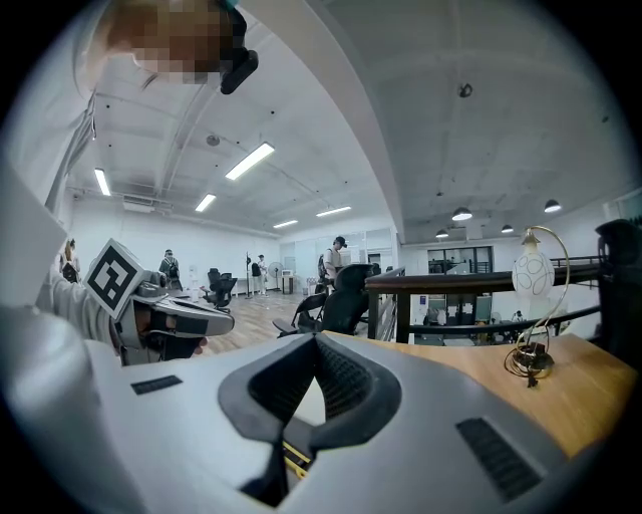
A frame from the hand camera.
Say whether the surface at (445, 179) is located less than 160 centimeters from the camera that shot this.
nope
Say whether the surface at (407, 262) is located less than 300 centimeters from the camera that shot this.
nope
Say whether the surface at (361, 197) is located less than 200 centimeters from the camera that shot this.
nope
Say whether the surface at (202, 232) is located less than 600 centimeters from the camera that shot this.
yep
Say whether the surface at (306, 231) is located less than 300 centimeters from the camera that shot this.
nope
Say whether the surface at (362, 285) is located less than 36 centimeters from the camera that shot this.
nope
